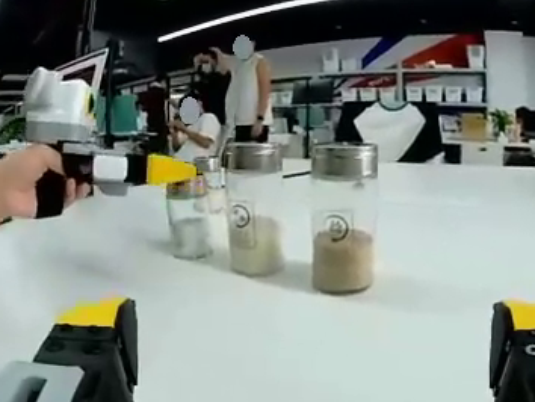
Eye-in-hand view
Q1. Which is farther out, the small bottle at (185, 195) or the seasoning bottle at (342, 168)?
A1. The small bottle.

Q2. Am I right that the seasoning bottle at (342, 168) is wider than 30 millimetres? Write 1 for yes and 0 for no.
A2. 1

